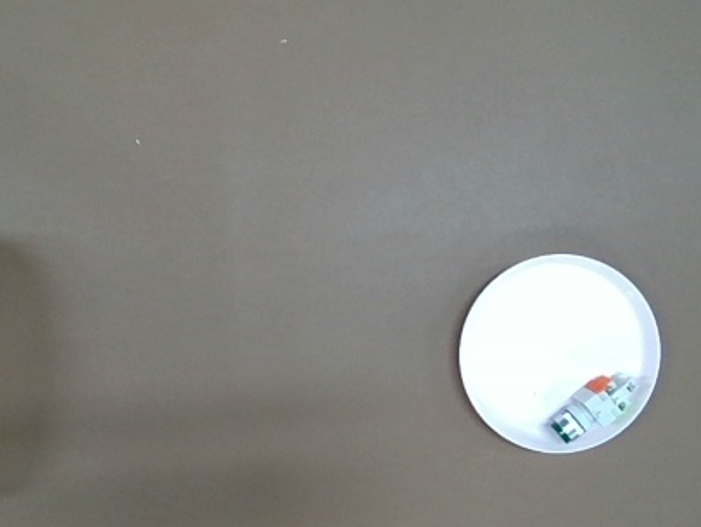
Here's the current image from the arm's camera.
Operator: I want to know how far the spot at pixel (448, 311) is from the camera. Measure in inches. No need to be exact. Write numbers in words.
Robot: Twenty-five inches.
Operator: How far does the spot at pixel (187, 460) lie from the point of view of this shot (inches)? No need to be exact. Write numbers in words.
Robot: Twenty-five inches.
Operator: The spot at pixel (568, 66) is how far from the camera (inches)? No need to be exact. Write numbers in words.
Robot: Twenty-five inches.
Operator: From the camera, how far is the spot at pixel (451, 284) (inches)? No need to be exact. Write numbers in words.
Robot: Twenty-five inches.
